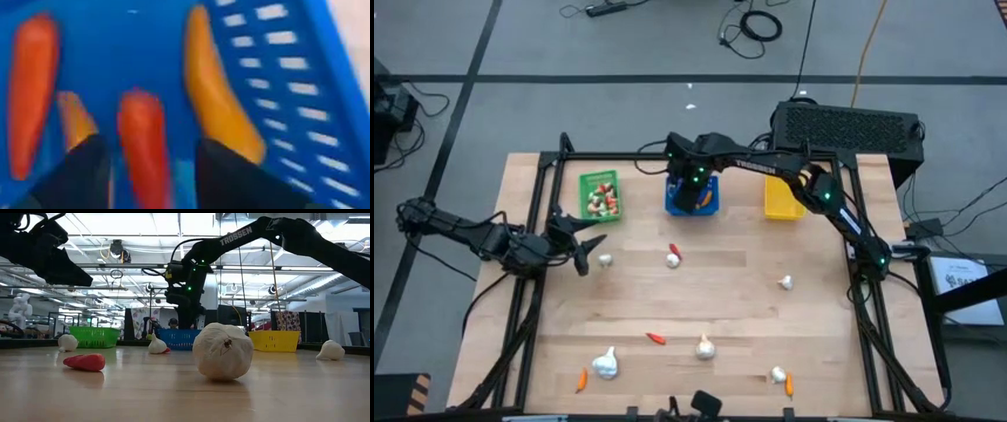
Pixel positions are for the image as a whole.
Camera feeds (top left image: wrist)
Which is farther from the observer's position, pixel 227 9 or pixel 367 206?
pixel 227 9

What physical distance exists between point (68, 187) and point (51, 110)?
79mm

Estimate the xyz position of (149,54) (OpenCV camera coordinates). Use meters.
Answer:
(-0.012, -0.016, 0.151)

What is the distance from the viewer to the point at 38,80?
0.137m

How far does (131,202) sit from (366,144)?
0.253ft

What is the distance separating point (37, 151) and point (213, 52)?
6.6 centimetres

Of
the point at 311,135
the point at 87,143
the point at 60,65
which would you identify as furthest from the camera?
the point at 60,65

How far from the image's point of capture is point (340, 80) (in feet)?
0.336

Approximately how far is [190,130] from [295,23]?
60 millimetres

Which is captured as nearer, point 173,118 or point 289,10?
point 289,10

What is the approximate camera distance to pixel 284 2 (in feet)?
0.354

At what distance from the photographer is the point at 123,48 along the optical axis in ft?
0.489

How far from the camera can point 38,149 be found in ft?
0.494

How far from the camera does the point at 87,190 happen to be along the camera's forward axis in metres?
0.076

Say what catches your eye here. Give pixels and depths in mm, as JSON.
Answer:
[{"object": "red pepper", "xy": [145, 158], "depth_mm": 138}]

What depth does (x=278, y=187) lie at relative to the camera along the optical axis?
0.084 meters

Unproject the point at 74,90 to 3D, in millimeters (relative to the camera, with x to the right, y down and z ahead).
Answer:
(-37, -5, 150)

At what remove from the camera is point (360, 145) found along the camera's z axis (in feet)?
0.351
